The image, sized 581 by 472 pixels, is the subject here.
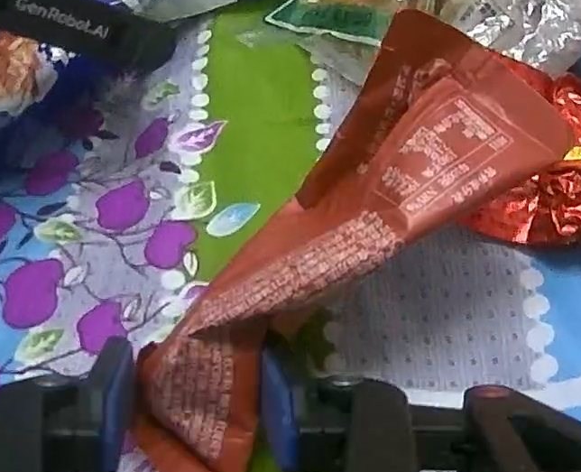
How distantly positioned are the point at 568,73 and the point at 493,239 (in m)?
0.068

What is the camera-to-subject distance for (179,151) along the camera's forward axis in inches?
9.70

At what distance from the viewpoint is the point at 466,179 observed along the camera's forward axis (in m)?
0.134

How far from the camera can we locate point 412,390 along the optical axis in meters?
0.182

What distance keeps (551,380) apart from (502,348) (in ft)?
0.057

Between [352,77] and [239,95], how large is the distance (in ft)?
0.147

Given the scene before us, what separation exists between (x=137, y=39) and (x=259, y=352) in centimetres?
12.8

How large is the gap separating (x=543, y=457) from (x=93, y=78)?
0.238 m

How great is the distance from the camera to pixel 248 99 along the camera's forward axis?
10.04 inches

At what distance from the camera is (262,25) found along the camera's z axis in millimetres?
278

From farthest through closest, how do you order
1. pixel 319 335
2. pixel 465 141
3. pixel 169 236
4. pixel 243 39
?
pixel 243 39
pixel 169 236
pixel 319 335
pixel 465 141

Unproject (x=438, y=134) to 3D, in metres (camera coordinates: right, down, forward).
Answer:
(0.032, -0.022, 0.142)

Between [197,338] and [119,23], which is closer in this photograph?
[197,338]

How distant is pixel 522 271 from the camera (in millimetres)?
194

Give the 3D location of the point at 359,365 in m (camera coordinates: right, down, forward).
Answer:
(0.020, 0.036, 0.187)

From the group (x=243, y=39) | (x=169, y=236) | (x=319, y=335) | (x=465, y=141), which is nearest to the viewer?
(x=465, y=141)

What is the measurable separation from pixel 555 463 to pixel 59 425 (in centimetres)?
6.8

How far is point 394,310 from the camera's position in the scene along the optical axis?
0.194 meters

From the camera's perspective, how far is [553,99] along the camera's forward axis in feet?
0.648

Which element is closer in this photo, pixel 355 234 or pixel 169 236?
pixel 355 234

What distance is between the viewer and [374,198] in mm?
144

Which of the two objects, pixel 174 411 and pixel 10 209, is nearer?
pixel 174 411

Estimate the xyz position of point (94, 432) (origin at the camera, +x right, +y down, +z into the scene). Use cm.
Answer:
(-2.7, 2.8, 8.8)
